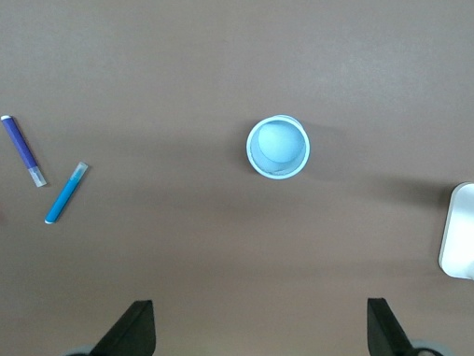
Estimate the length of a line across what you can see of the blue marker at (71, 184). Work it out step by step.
Physical size: about 13.0 cm
Edges: (48, 223), (84, 163)
Apparent size = sqrt((84 - 48)^2 + (223 - 163)^2) = 70 px
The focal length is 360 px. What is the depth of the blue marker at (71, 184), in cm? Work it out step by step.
Distance from the camera = focal length * physical size / apparent size = 360 * 13.0 / 70 = 66.9 cm
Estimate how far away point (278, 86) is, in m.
0.592
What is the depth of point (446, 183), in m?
0.610
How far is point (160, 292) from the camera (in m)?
0.675
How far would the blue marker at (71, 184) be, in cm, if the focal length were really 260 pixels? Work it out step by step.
Distance from the camera = focal length * physical size / apparent size = 260 * 13.0 / 70 = 48.3 cm
